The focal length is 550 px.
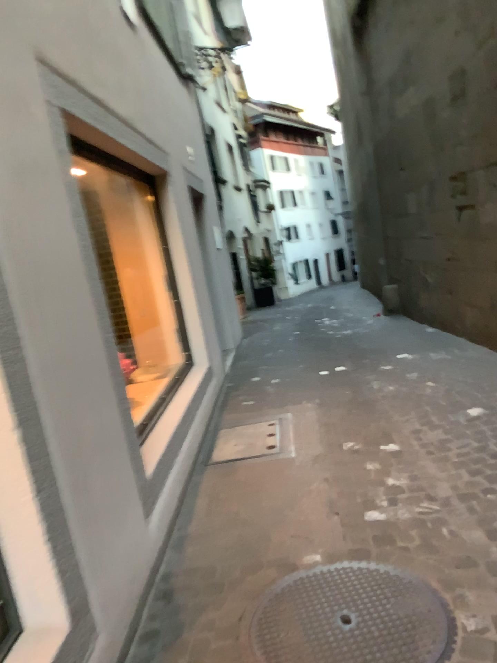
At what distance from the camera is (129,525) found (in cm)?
214

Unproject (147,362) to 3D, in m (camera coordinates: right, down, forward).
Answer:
(-0.78, 0.30, 4.27)

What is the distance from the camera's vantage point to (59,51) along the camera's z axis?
7.59 ft

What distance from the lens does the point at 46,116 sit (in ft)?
6.64

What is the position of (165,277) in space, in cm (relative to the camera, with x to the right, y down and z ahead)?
(-70, -41, 473)

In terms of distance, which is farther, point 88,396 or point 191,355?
point 191,355

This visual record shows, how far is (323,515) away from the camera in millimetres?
2678

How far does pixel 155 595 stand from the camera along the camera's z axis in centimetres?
223

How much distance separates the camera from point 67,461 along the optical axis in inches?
67.8

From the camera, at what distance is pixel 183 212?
488cm

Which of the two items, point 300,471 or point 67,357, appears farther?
point 300,471

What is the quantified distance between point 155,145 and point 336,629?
3.29 meters

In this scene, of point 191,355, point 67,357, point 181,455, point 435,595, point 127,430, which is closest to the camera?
point 67,357

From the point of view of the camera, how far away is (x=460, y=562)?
2131mm

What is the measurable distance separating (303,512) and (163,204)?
9.23 feet

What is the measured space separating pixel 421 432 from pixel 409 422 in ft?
0.73

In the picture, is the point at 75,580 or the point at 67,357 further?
the point at 67,357

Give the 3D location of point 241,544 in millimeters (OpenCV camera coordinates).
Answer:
(-30, 1016, 2537)

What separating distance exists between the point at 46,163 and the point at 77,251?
327 millimetres

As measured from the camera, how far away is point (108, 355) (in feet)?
7.41

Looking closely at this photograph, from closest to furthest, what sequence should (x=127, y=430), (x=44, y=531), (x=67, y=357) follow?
(x=44, y=531), (x=67, y=357), (x=127, y=430)

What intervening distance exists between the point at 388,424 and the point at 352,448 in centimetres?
43

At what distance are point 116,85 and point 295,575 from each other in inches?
108
